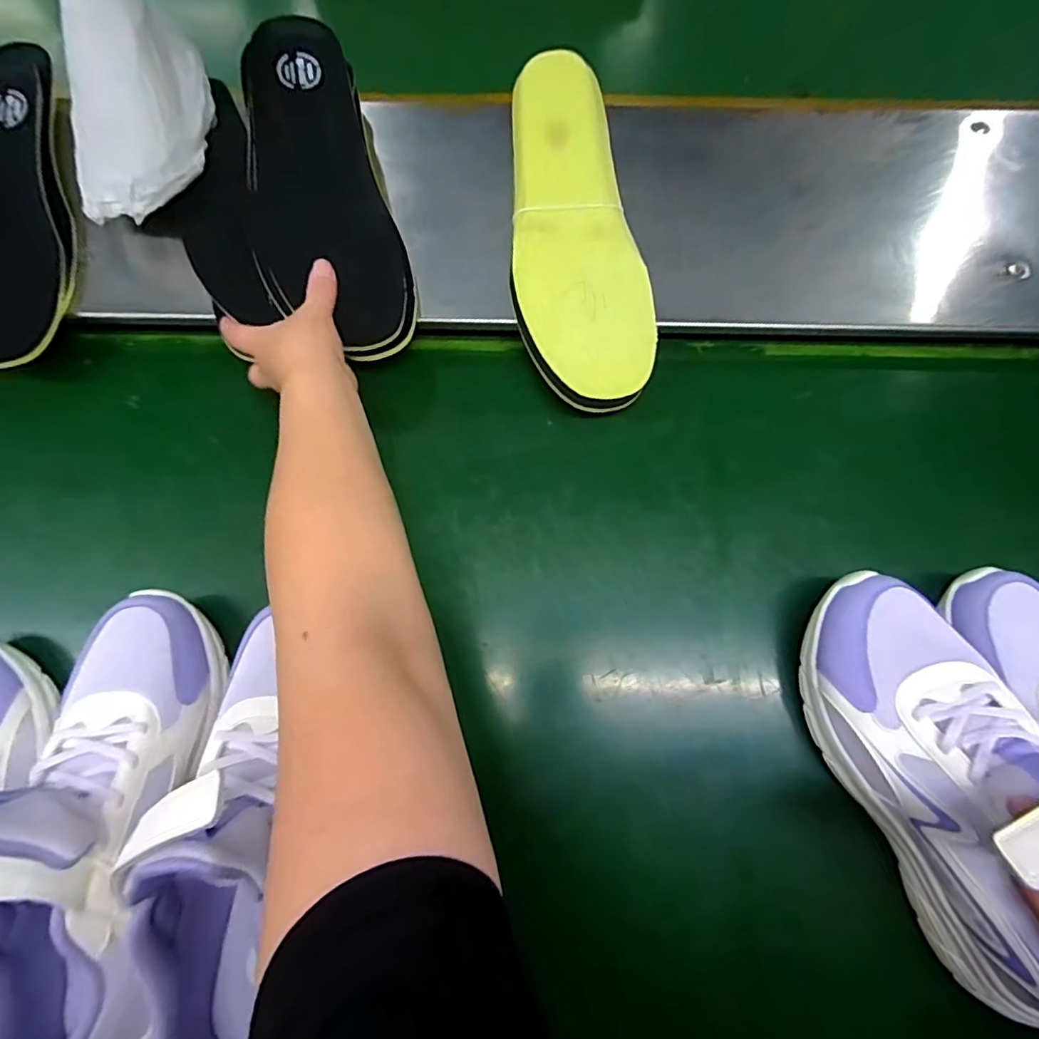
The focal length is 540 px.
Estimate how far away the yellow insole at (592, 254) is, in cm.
44.9
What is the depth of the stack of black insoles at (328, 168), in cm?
44.1
